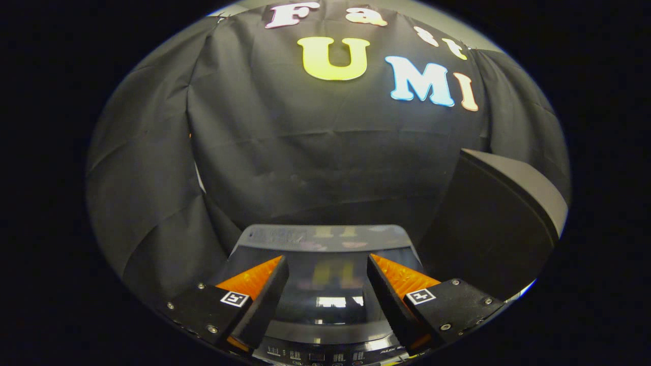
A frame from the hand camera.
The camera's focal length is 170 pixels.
1. I'm trying to figure out how much farther back point (429, 189) is than point (213, 254). Any idea, in millimeters?
222 millimeters, approximately.
2. Which of point (270, 181) and point (271, 242) is the camera farther from?
That would be point (270, 181).
3. Find the distance between point (336, 74) and the camera. Use millimeters.
The camera is 525 millimeters from point (336, 74).
4. depth of point (217, 123)
Use millimeters.
I'd estimate 496 millimeters.
5. At what distance from the camera does point (272, 172) appear, in millimeters?
It's 664 millimeters away.
6. I need the actual distance from point (217, 123) to point (270, 181), not the on-screen one. Use millimeters.
Close to 366 millimeters.
